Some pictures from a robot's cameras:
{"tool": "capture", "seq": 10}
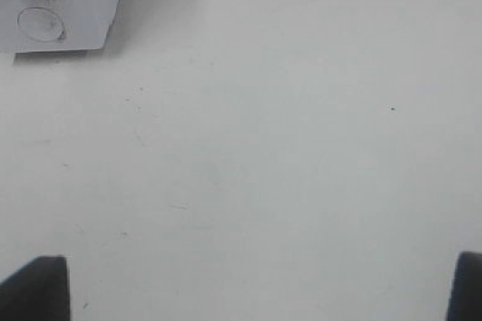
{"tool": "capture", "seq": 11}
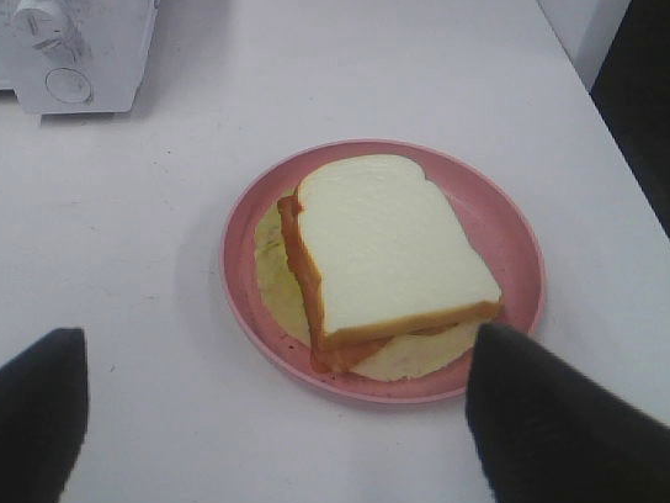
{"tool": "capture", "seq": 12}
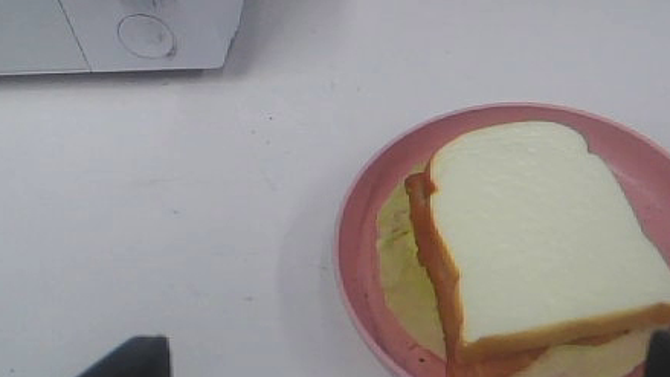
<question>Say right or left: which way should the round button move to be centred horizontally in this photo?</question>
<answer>right</answer>
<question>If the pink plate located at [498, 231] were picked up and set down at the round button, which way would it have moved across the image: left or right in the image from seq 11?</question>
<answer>left</answer>
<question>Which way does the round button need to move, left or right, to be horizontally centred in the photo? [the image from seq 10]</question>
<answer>right</answer>
